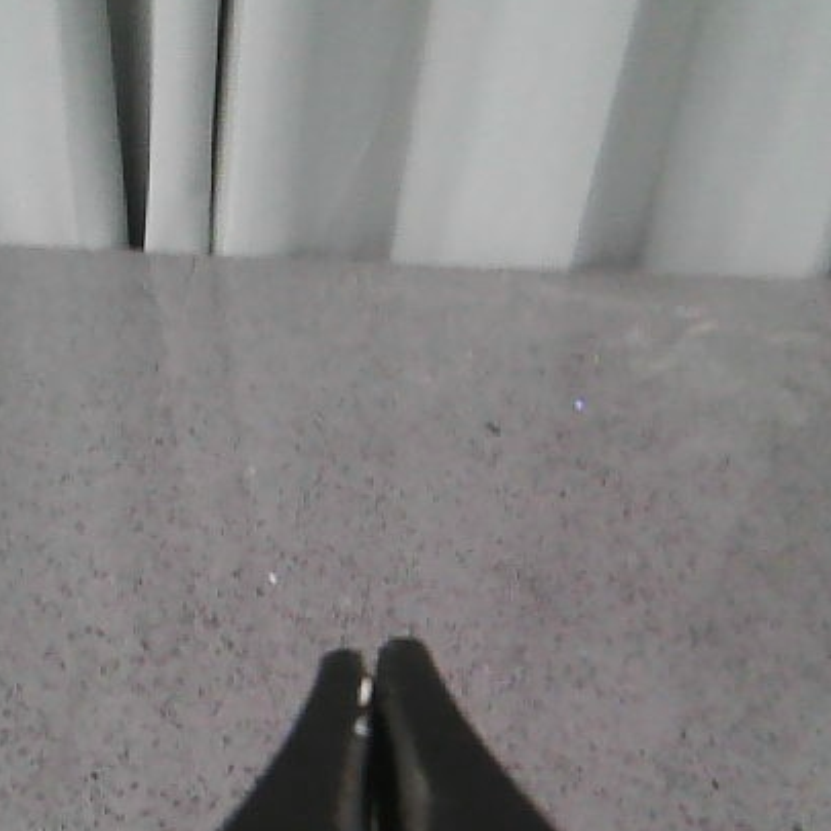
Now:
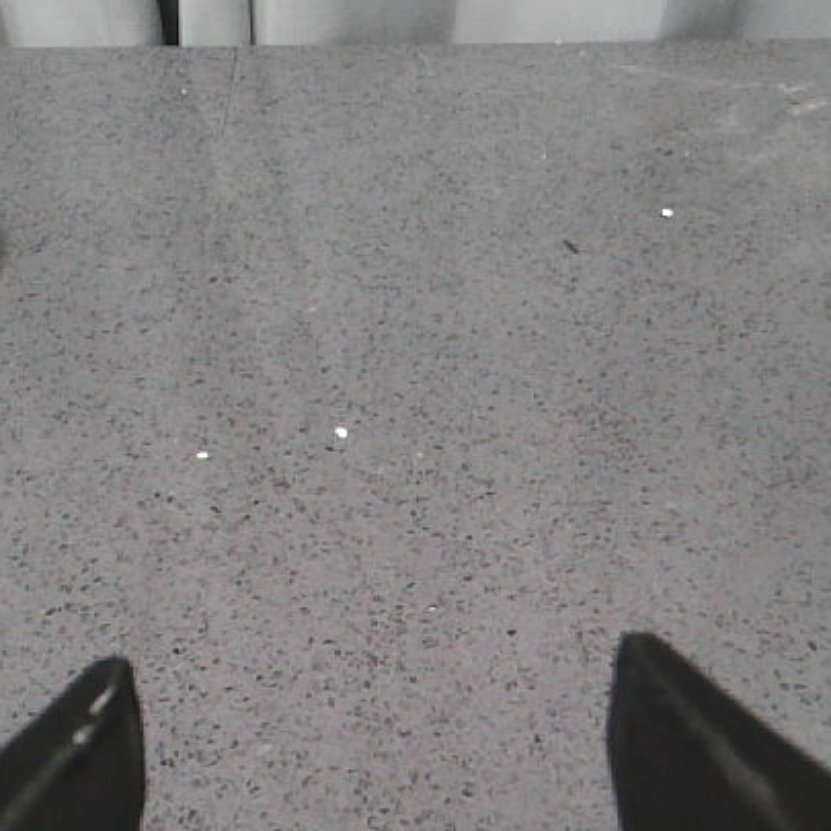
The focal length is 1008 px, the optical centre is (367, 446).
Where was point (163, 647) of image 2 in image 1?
[81, 771]
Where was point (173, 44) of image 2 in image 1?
[138, 245]
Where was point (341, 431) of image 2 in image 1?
[272, 577]
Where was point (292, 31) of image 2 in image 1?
[248, 242]
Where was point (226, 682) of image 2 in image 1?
[143, 806]
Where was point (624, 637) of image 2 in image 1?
[538, 772]
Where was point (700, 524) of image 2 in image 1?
[610, 670]
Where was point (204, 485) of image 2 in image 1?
[135, 621]
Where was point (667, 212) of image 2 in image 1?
[579, 404]
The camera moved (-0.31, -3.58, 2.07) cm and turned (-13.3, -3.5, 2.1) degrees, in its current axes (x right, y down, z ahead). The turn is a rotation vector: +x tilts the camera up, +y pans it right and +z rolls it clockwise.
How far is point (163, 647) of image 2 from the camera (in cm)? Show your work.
In image 1: (81, 771)
Lens distortion: small
With the camera's turn undone = (81, 771) rotated by (13.3, 3.5, -2.1) degrees = (165, 532)
Disparity in y = 532 - 647 = -115 px
Pixels from centre = 532 - 446 = 86 px
Depth = (focal length · move down - pixels from centre · move ahead) / disparity = (1008 · (-3.58) - 86 · 2.07) / (-115) = (-3608.64 - 178.02) / (-115) = -3786.66 / (-115) = 32.9 cm
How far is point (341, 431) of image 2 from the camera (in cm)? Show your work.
In image 1: (272, 577)
Lens distortion: small
With the camera's turn undone = (272, 577) rotated by (13.3, 3.5, -2.1) degrees = (335, 344)
Disparity in y = 344 - 431 = -87 px
Pixels from centre = 344 - 446 = -102 px
Depth = (focal length · move down - pixels from centre · move ahead) / disparity = (1008 · (-3.58) - (-102) · 2.07) / (-87) = (-3608.64 - (-211.14)) / (-87) = -3397.5 / (-87) = 39.1 cm
